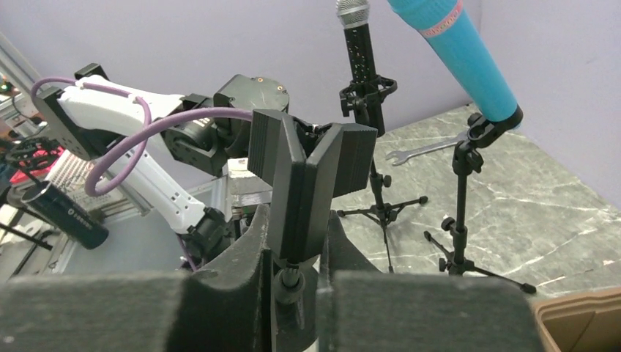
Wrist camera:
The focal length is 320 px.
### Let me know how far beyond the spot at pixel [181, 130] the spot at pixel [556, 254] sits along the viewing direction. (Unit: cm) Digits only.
19.0

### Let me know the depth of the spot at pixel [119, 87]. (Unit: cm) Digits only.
40.3

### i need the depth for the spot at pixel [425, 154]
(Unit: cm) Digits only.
78.9

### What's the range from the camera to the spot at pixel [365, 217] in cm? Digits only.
69.9

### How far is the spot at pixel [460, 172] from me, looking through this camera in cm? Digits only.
35.8

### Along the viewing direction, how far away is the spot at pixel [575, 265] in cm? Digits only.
51.4

